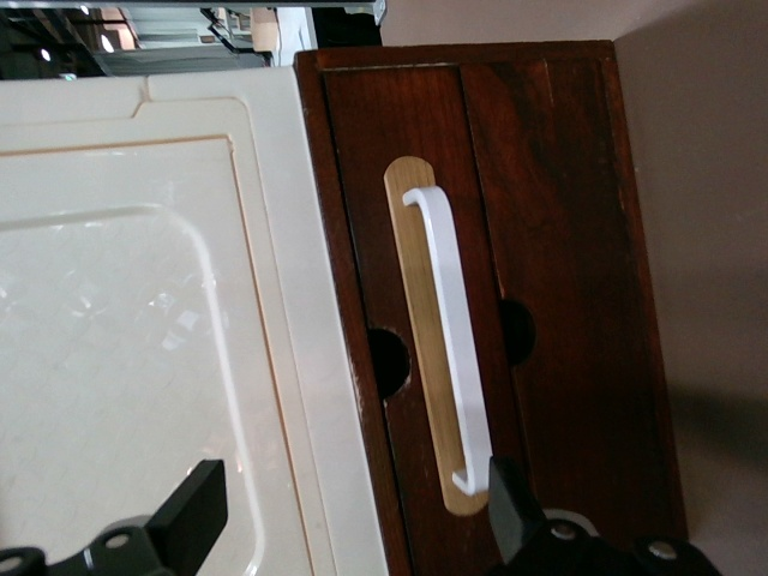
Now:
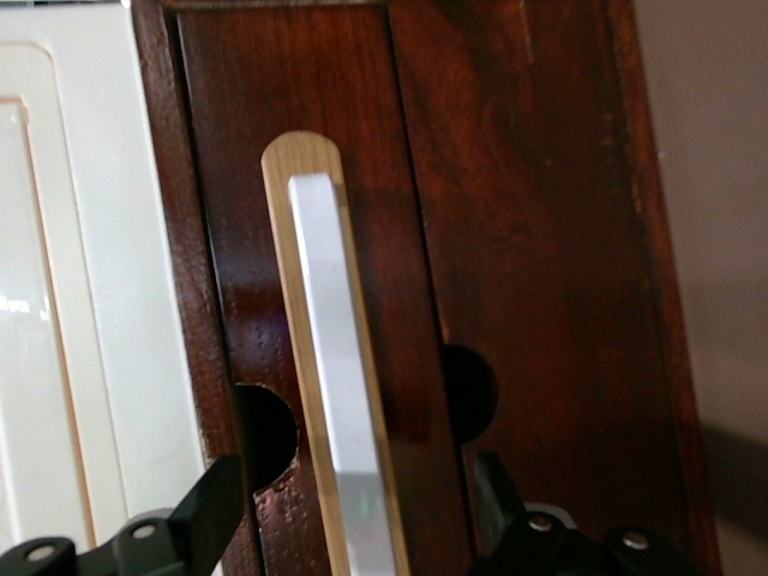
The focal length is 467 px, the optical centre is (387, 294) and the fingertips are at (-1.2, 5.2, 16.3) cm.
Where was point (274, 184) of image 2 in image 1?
[393, 193]
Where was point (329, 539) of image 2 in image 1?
[433, 431]
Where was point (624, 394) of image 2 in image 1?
[615, 332]
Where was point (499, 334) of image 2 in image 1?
[536, 292]
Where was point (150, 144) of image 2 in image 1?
[311, 165]
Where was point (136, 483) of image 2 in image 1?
[309, 394]
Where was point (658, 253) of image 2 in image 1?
[635, 237]
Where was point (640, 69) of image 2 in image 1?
[622, 110]
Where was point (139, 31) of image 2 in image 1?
[302, 88]
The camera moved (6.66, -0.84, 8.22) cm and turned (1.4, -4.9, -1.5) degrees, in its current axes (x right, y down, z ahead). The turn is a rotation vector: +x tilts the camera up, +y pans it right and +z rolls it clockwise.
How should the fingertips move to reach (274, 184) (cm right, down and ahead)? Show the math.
In image 1: (393, 193)
Lens distortion: small
With the camera's turn undone = (393, 193) rotated by (-1.4, 4.9, 1.5) degrees = (435, 205)
Shift in x = 435 - 274 = 161 px
Pixels from centre = 435 - 387 = 48 px
Depth = (focal length * move right - pixels from centre * move ahead) / shift = (467 * 6.66 - 48 * 8.22) / 161 = (3110.22 - 394.56) / 161 = 2715.66 / 161 = 16.9 cm
Right of the camera = (x - centre x) * depth / focal length = (274 - 387) * 16.9 / 467 = -4.1 cm
Down from the camera = (y - centre y) * depth / focal length = (184 - 294) * 16.9 / 467 = -4.0 cm
From the fingertips = (right, down, depth) - fingertips = (-4.1, -4.0, 16.9) - (-1.2, 5.2, 16.3) = (-2.9, -9.2, 0.6) cm
If I closed now, would that point be between the fingertips? no
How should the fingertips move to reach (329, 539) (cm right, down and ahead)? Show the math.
In image 1: (433, 431)
Lens distortion: small
With the camera's turn undone = (433, 431) rotated by (-1.4, 4.9, 1.5) degrees = (470, 447)
Shift in x = 470 - 329 = 141 px
Pixels from centre = 470 - 387 = 83 px
Depth = (focal length * move right - pixels from centre * move ahead) / shift = (467 * 6.66 - 83 * 8.22) / 141 = (3110.22 - 682.26) / 141 = 2427.96 / 141 = 17.2 cm
Right of the camera = (x - centre x) * depth / focal length = (329 - 387) * 17.2 / 467 = -2.1 cm
Down from the camera = (y - centre y) * depth / focal length = (539 - 294) * 17.2 / 467 = 9.0 cm
From the fingertips = (right, down, depth) - fingertips = (-2.1, 9.0, 17.2) - (-1.2, 5.2, 16.3) = (-0.9, 3.8, 0.9) cm
If I closed now, would that point be between the fingertips? no
